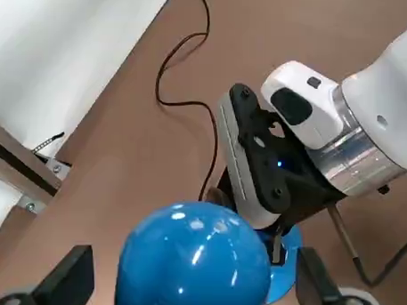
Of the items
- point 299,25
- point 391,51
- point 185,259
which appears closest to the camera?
point 185,259

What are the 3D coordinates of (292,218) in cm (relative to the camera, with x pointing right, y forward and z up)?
(7.7, 29.9, -5.7)

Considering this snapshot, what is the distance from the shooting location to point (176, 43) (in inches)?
23.31

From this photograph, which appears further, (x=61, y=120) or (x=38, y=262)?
(x=61, y=120)

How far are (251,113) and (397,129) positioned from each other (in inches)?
4.13

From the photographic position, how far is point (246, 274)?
126mm

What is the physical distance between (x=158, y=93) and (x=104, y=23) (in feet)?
0.644

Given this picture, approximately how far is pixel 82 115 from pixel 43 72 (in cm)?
12.1

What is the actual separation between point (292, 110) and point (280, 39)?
1.209 ft

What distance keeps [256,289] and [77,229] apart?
38.3 cm

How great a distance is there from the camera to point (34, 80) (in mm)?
576

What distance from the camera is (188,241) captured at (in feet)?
0.420

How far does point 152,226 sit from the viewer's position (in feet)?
0.453

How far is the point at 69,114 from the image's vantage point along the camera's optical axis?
54.2cm

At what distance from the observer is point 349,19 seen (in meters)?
0.599

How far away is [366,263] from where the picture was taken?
1.400ft

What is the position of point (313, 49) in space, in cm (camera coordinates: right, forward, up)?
(18.8, 57.4, 17.6)

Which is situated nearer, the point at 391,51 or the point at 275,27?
the point at 391,51

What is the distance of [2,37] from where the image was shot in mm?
624

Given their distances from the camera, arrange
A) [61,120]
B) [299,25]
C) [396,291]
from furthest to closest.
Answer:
[299,25] > [61,120] > [396,291]

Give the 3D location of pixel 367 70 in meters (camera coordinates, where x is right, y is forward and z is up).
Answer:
(0.121, 0.247, 0.060)

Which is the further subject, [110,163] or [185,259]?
[110,163]
